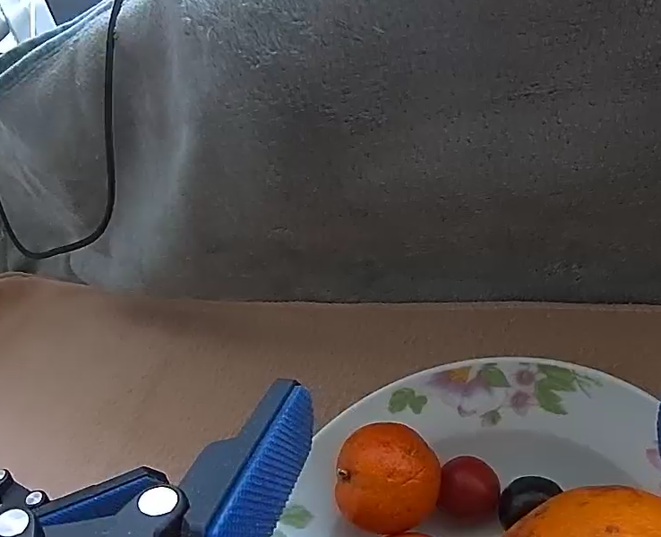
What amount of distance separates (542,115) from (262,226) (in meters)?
0.131

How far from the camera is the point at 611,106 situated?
0.468ft

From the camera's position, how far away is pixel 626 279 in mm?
199

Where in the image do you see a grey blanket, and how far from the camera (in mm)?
(613,76), 135 mm

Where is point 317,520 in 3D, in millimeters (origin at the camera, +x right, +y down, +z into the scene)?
(-10, 98, 203)

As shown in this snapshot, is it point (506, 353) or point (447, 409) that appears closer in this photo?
point (447, 409)

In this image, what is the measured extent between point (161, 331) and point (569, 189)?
0.278 m

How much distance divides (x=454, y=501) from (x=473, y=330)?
0.086m

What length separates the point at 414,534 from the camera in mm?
174

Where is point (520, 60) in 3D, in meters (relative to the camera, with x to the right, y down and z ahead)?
(0.053, -0.061, 0.146)

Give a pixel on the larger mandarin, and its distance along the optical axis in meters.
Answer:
(389,479), 0.172 meters

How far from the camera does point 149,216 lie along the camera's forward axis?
0.286 metres

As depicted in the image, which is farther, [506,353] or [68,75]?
[68,75]

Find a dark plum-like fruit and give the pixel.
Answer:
(527, 498)

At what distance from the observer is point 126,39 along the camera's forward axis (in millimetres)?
223

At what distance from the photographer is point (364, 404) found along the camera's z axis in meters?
0.218

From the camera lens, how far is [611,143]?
0.152 meters

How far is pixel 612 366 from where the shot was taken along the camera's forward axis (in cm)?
20.0

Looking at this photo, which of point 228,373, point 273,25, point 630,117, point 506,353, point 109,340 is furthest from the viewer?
point 109,340

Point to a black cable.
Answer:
[107,119]

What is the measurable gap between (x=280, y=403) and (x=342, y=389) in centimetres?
15.9
